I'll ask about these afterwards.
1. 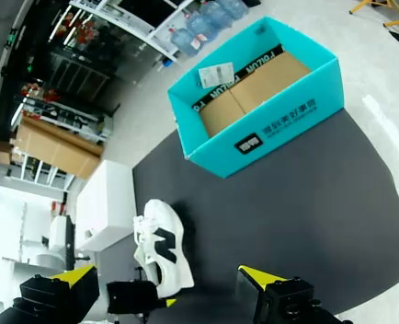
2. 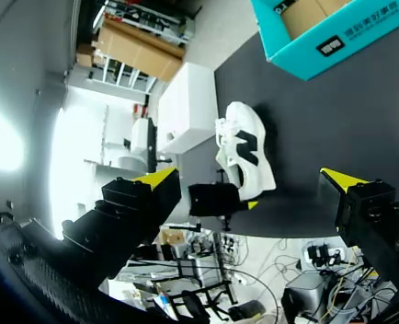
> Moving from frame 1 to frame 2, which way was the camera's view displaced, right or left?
Left.
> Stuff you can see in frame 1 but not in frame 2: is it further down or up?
Up.
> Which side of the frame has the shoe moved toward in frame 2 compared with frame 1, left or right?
Right.
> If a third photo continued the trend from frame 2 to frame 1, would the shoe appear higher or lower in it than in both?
Lower.
